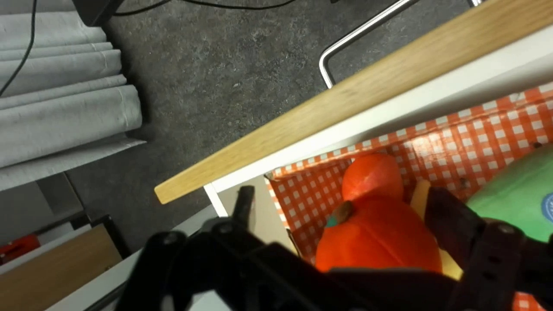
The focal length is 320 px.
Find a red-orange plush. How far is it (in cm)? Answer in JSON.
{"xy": [371, 175], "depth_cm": 23.8}
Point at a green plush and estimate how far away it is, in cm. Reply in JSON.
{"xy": [513, 200], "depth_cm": 17.0}
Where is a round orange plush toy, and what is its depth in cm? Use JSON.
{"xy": [377, 236], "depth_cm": 18.4}
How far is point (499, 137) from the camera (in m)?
0.225
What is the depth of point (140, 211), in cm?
223.1
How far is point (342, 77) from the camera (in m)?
1.042
